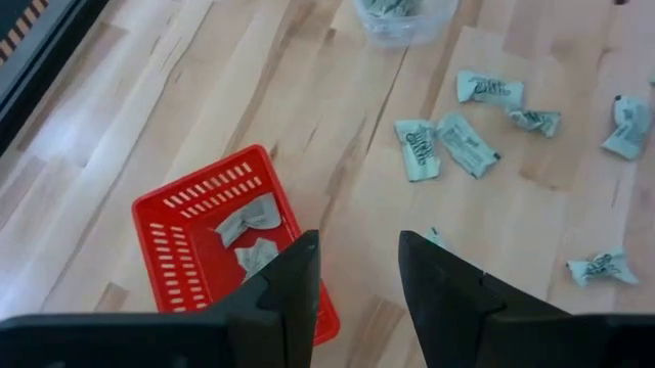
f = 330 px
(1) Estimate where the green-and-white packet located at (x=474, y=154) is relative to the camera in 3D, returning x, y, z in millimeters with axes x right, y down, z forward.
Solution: 129, -29, 295
